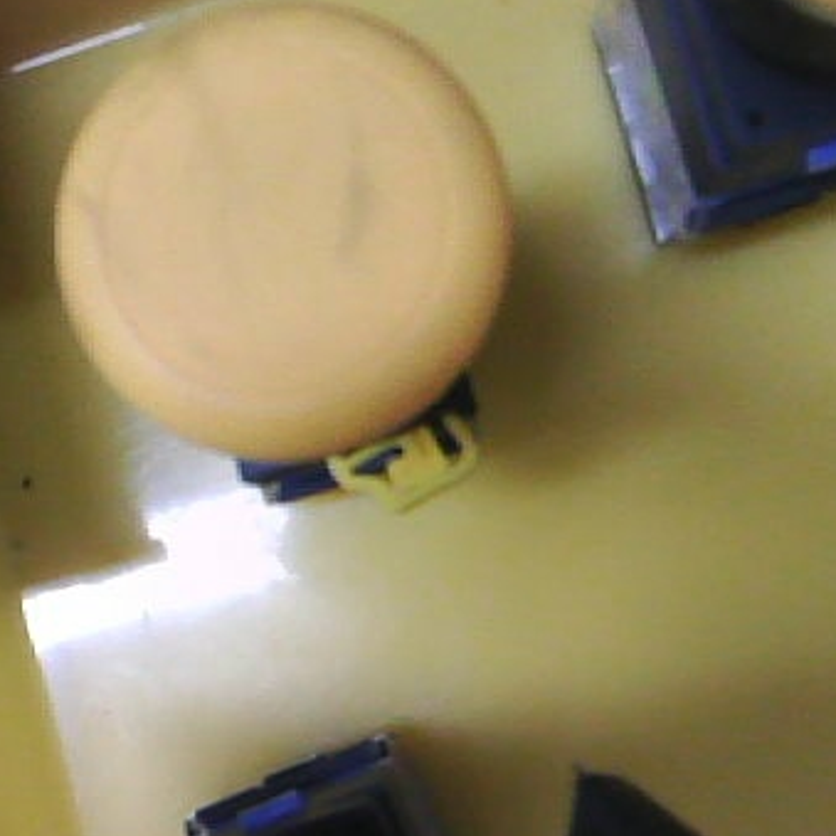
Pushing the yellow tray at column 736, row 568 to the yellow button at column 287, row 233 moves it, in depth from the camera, closer
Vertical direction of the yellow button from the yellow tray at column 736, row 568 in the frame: up
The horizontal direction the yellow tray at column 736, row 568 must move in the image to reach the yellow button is left.
